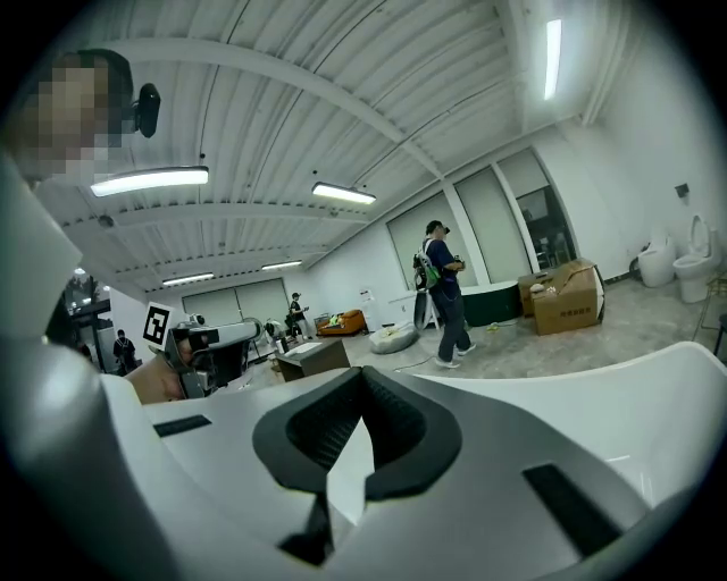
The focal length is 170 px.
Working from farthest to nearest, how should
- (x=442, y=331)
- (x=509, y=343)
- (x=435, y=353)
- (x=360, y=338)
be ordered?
(x=360, y=338)
(x=442, y=331)
(x=435, y=353)
(x=509, y=343)

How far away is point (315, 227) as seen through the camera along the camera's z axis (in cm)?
374.1

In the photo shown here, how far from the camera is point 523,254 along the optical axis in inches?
91.51

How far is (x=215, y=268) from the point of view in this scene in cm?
341.0

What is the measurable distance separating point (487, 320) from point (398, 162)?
2841mm

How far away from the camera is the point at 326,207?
10.053ft

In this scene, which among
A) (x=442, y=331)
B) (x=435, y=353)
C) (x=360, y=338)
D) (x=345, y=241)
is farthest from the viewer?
(x=345, y=241)

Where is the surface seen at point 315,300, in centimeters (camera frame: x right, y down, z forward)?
(-161.8, 44.6, 524.9)

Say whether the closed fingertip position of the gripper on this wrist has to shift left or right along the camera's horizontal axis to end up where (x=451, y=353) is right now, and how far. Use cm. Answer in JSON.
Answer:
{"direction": "right", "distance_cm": 93.4}

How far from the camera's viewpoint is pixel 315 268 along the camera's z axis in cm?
563.4

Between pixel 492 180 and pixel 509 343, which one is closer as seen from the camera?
pixel 509 343

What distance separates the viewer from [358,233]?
173.30 inches

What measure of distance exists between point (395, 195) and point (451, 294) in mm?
2579

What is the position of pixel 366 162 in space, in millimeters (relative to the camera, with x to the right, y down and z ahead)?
(-9, -1785, 2183)

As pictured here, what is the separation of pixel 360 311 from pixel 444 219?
3087 millimetres

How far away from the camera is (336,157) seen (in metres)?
1.914

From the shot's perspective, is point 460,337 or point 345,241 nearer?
point 460,337

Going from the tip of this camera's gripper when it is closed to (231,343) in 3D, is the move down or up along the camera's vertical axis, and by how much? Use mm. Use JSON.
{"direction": "down", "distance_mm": 31}

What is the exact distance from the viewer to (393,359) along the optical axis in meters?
2.431

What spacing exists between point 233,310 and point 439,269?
4.971 m

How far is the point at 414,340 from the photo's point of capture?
9.354ft

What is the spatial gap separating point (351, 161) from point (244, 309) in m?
4.424

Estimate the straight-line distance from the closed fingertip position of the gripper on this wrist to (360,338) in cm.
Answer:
409.8

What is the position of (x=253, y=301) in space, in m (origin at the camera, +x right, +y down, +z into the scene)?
(-3.125, 0.426, 4.258)

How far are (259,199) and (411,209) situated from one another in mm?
2888

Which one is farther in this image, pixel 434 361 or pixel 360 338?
pixel 360 338

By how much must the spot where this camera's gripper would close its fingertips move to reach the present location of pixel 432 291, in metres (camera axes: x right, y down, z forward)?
(0.695, 0.001, 1.642)
